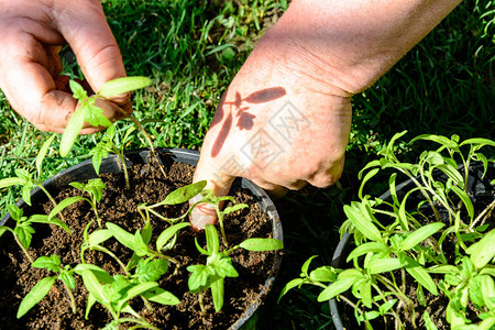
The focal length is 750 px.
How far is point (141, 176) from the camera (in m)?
0.64
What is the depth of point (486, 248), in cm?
46.3
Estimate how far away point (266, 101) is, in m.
0.54
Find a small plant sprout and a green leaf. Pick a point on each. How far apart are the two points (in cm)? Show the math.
Small plant sprout: at (220, 265), depth ≈ 49.8 cm
Green leaf: at (123, 86), depth ≈ 49.2 cm
Gap across the image ≈ 13.4 cm
Depth gap = 49.8 - 49.2 = 0.6 cm
Straight-line distance = √(gap across the image² + depth gap²) = √(13.4² + 0.6²) = 13.4 cm
